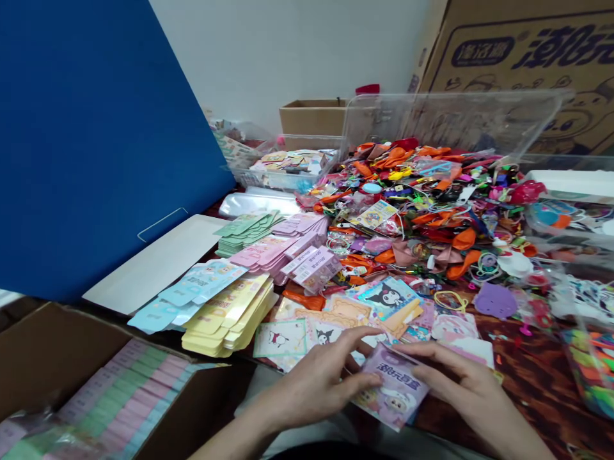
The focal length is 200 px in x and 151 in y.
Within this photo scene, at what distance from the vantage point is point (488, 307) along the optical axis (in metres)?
0.375

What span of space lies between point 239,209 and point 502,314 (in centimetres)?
66.7

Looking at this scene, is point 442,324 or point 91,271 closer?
point 442,324

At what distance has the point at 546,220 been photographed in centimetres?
42.1

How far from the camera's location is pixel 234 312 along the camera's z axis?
1.035ft

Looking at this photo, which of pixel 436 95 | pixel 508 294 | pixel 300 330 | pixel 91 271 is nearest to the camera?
pixel 300 330

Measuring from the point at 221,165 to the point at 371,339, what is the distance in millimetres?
704

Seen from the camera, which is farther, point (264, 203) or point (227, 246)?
point (264, 203)

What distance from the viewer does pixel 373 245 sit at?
1.476ft

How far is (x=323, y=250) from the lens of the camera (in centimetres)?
39.3

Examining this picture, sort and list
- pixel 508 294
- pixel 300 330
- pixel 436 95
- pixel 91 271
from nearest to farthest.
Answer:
pixel 300 330, pixel 508 294, pixel 91 271, pixel 436 95

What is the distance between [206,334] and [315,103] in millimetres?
1176

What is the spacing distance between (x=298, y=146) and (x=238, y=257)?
76.3 cm

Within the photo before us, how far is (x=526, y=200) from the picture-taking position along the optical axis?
1.261ft

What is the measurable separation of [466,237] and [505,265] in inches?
4.18

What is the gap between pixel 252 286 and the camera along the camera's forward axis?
363 millimetres

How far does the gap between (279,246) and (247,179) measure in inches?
15.93

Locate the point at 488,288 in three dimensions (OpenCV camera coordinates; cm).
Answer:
(35.2, 15.1, 39.9)

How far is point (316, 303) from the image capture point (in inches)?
15.02

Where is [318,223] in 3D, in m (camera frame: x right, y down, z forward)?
(0.029, -0.021, 0.503)

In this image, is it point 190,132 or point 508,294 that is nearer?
point 508,294

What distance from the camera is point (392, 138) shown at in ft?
2.199

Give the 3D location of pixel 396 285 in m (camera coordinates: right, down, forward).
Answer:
(0.168, 0.140, 0.385)
